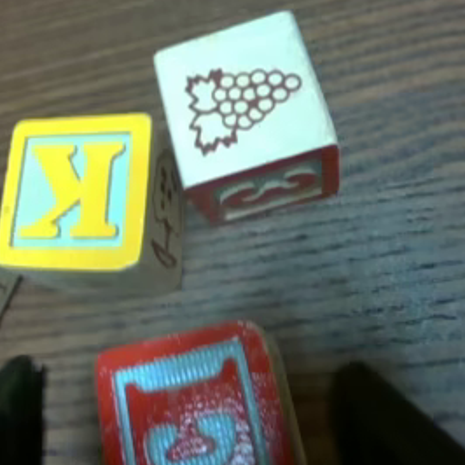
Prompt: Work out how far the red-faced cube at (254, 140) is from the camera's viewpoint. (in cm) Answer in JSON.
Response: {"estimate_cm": 10.5}

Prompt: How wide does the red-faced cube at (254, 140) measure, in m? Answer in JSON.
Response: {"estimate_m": 0.029}

